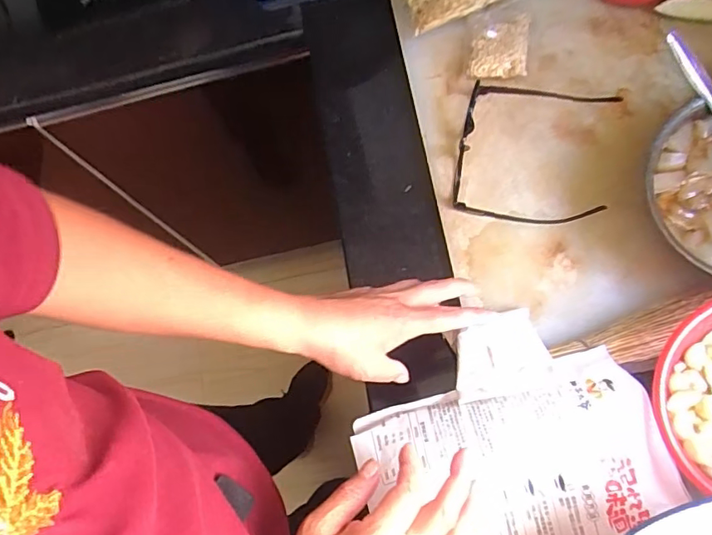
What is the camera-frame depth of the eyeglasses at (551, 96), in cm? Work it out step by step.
Edges: (452, 183), (606, 205)
True span across the view ≈ 15.4 cm
Apparent span = √((606 - 452)² + (205 - 183)²) = 156 px
Focal length ≈ 530 px
Depth = focal length · true span / apparent span = 530 · 15.4 / 156 = 52.3 cm
